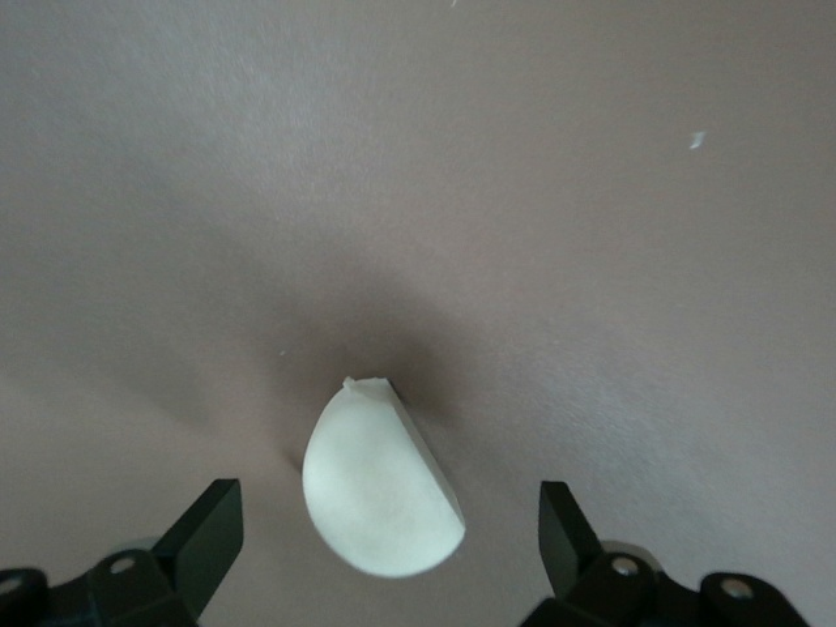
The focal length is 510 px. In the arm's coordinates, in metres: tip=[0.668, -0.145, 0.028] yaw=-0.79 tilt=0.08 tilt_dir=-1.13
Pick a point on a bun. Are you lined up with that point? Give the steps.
Bun: pixel (380, 481)
Spot straight below the gripper: (390, 507)
Gap right in the image ≈ -0.004 m
Gap up in the image ≈ 0.009 m
Image right, in the arm's axes = (cos(yaw), sin(yaw)) = (cos(-0.79), sin(-0.79)) = (0.704, -0.710)
Image up, in the arm's axes = (-sin(yaw), cos(yaw)) = (0.710, 0.704)
Move = gap right * image right + gap up * image up = -0.004 * (0.704, -0.710) + 0.009 * (0.710, 0.704) = (0.004, 0.009) m
New position = tip + move = (0.668, -0.145) + (0.004, 0.009) = (0.672, -0.136) m
Distance to move = sqrt(0.004^2 + 0.009^2) = 0.010 m
Lined up (within 0.02 m)? 0.010 < 0.02, so yes
